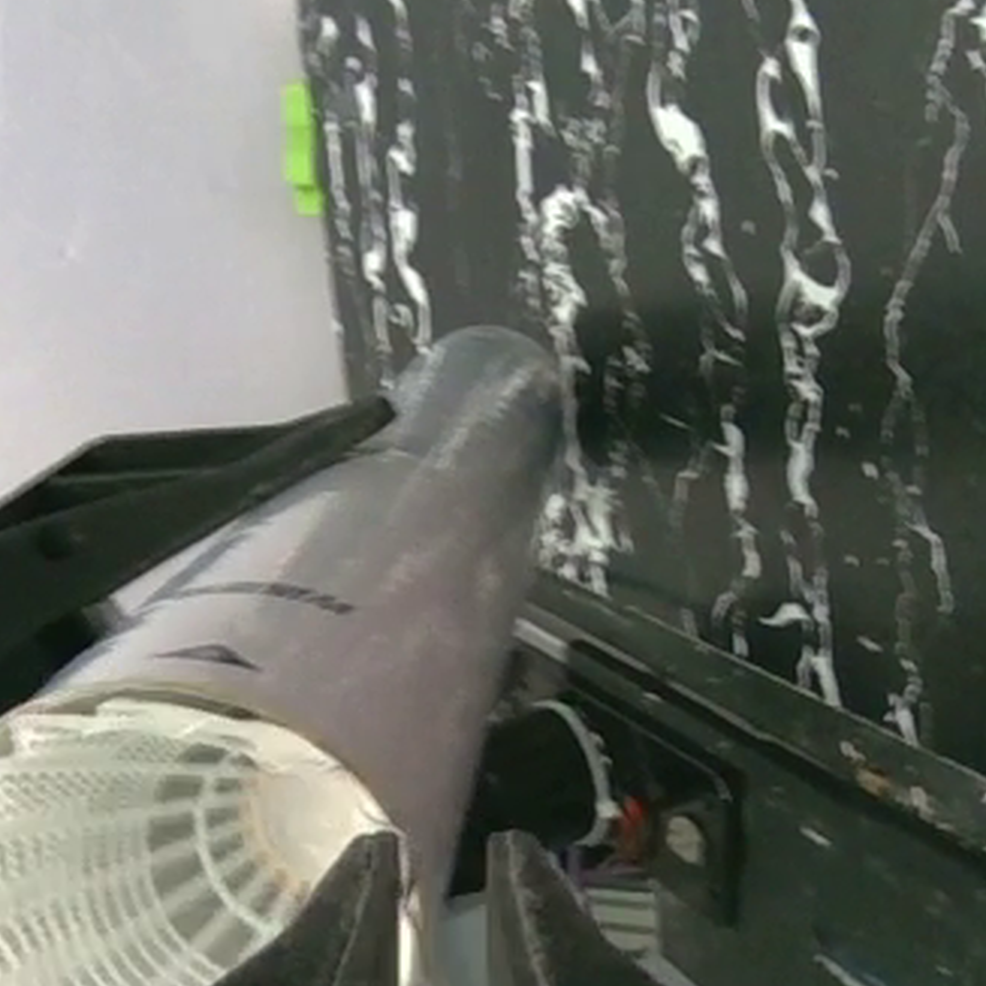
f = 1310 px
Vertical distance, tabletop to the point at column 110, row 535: 222 mm
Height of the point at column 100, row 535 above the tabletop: 224 mm
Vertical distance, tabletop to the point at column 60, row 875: 256 mm
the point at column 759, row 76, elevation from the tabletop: 0 mm
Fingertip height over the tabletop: 218 mm
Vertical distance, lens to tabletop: 267 mm
